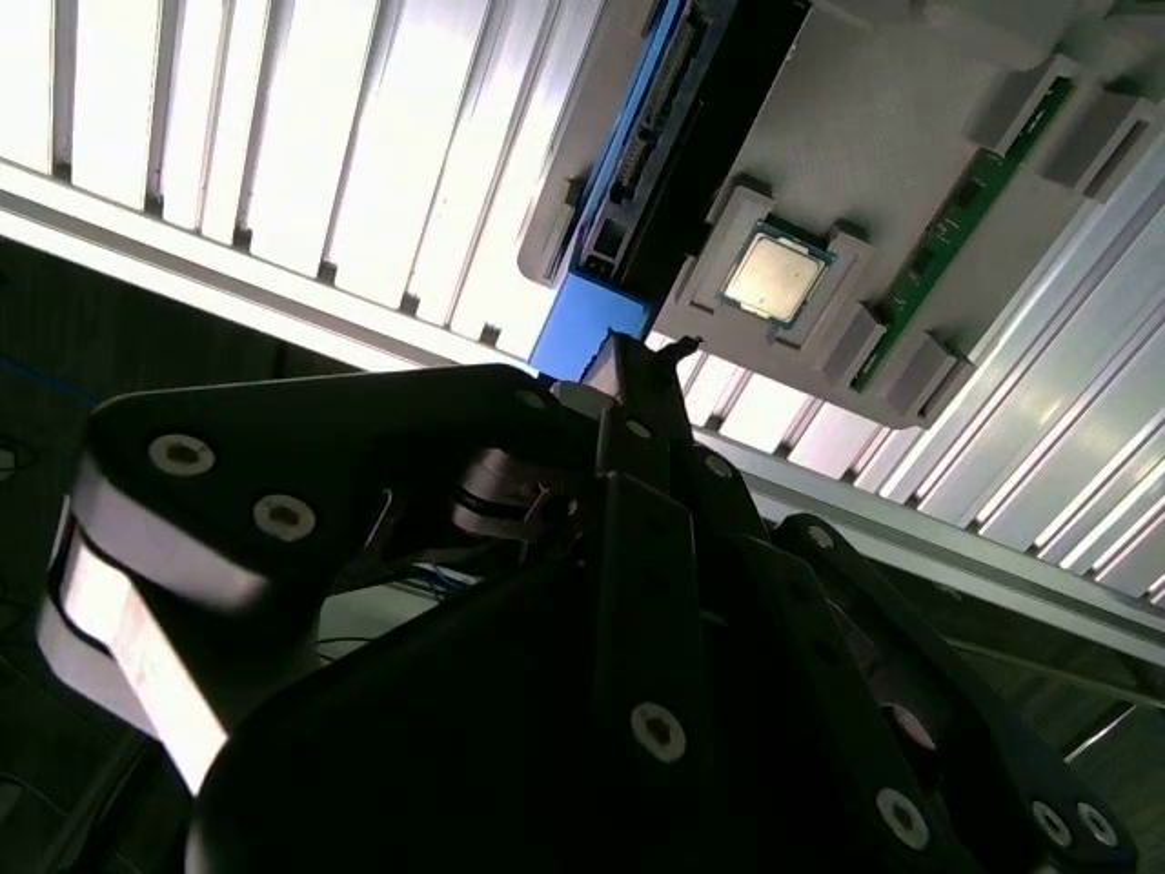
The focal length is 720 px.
Side to side, the width of the processor chip is about 1.3 in.
